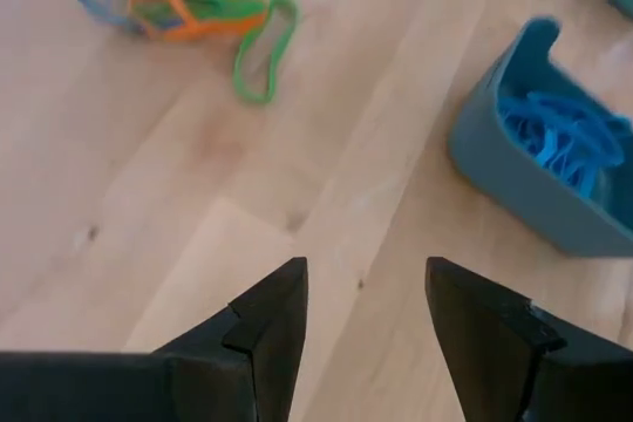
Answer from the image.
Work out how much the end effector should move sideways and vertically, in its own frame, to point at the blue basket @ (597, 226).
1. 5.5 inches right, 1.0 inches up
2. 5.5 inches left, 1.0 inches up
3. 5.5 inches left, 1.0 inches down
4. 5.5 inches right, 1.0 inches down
4. 5.5 inches right, 1.0 inches down
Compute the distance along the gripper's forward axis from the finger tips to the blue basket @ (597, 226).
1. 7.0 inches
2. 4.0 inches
2. 4.0 inches
